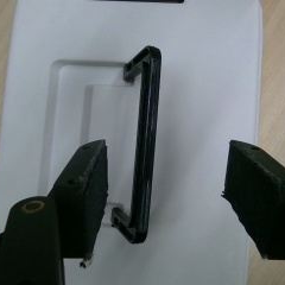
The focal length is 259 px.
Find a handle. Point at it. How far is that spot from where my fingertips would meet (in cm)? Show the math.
Where the fingertips would meet: pixel (166, 159), depth ≈ 11.4 cm
Handle: pixel (145, 143), depth ≈ 13.1 cm
Forward = object depth − fingertip depth = 13.1 − 11.4 = 1.7 cm
Right of the fingertips ≈ -0.9 cm
Down from the fingertips ≈ -0.7 cm
Straight-line distance = √(forward² + right² + down²) = √(1.7² + (-0.9)² + (-0.7)²) = 2.0 cm
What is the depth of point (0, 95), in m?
0.207
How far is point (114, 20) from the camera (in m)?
0.178
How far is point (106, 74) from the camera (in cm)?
17.9
